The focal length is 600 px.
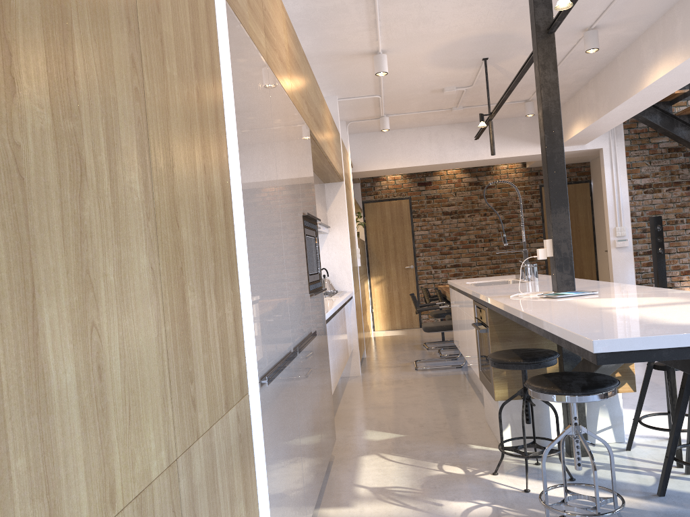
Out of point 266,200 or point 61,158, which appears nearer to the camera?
point 61,158

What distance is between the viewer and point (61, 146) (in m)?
0.81

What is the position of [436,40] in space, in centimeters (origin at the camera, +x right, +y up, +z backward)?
(73, 181, -475)

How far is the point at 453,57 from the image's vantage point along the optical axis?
17.1 ft

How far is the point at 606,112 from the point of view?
5.96m

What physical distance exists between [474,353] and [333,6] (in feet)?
8.50

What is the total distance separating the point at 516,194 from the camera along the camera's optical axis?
954cm

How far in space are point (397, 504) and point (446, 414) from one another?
160cm

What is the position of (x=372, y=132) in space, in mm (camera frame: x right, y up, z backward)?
(364, 1798, -7964)

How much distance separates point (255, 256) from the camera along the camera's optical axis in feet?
6.21

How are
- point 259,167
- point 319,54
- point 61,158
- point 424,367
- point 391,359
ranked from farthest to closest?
point 391,359 > point 424,367 > point 319,54 > point 259,167 > point 61,158

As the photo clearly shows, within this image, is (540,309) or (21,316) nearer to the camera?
(21,316)

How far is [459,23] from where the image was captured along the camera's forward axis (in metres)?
4.44

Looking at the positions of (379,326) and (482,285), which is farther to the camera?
(379,326)

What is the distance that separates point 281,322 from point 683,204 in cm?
717

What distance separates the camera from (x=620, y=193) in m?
7.70

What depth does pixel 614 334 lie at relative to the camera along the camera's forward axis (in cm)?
167

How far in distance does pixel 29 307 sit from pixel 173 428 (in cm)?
48

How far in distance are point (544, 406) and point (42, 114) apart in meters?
3.27

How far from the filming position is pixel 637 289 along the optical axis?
9.91 ft

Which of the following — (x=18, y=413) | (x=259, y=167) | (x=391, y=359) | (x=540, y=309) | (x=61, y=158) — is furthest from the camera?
(x=391, y=359)

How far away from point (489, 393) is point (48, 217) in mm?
3308

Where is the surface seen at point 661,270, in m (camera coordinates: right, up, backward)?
(3.86, -0.04, -7.30)
